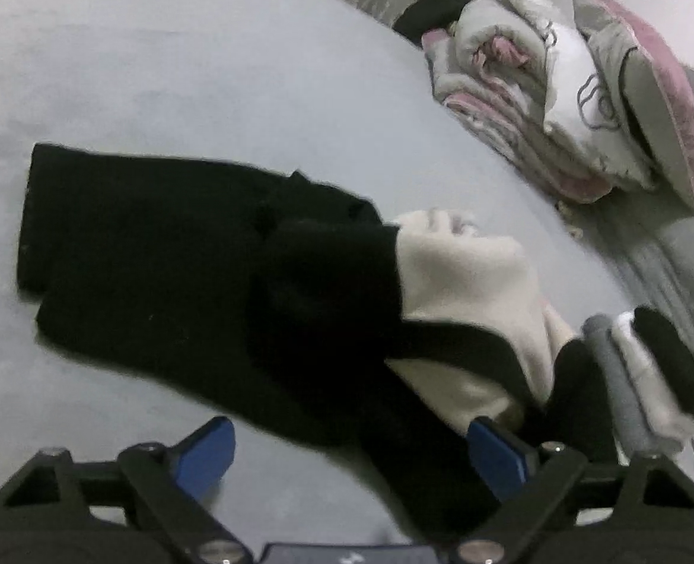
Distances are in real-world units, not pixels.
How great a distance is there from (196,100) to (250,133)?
0.178ft

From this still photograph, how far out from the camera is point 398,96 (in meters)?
0.72

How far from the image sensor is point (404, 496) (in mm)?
196

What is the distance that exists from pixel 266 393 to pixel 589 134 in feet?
2.91

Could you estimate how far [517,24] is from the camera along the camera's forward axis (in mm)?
825

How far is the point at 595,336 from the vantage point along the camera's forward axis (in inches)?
19.94

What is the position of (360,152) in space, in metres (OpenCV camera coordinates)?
(0.014, -0.134, 0.445)

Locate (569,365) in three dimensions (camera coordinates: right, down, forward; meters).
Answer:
(0.124, 0.045, 0.223)

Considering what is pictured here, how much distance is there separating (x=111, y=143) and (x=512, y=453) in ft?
0.87

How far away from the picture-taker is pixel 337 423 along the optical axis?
0.643 ft

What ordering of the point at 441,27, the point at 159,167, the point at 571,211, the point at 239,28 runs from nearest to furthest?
the point at 159,167 → the point at 239,28 → the point at 571,211 → the point at 441,27

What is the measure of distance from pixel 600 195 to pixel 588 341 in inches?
23.10

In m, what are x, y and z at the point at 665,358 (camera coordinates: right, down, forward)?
(0.367, 0.080, 0.412)

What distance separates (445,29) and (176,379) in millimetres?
1840

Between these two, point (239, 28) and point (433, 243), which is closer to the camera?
point (433, 243)

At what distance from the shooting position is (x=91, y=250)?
0.17 m

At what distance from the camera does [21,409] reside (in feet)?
0.41

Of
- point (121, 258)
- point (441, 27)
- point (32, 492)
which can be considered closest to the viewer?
point (32, 492)

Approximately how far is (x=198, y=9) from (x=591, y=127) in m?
0.77

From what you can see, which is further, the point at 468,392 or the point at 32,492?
the point at 468,392

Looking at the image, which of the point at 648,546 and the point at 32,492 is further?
the point at 32,492

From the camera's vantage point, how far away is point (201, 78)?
354mm

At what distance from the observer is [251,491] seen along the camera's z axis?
162 mm
